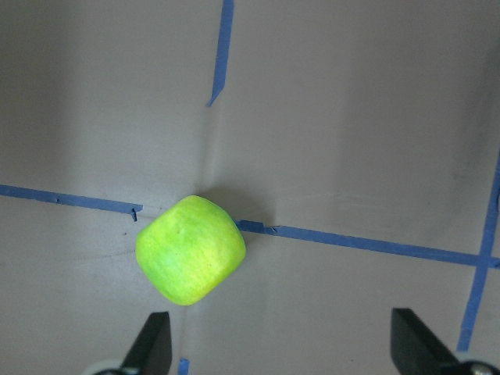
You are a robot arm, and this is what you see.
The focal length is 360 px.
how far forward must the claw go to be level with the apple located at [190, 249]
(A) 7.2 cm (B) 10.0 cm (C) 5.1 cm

(B)

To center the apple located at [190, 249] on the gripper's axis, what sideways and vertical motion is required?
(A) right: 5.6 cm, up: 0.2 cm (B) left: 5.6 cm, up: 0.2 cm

(B)

